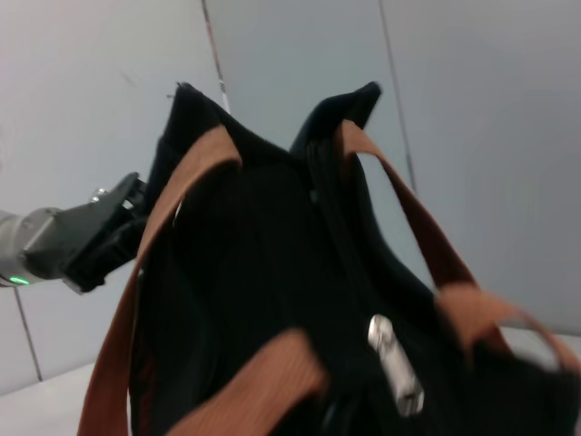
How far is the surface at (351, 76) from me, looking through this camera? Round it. 79 cm.
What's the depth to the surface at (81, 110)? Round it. 85 cm.
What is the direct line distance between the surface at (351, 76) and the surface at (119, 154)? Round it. 39 cm.
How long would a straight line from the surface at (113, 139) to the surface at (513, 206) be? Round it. 60 cm.
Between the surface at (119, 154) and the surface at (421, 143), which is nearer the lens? The surface at (421, 143).
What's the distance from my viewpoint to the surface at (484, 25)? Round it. 61 cm.
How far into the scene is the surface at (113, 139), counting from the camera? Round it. 88 cm.
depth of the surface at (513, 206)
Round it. 64 cm.
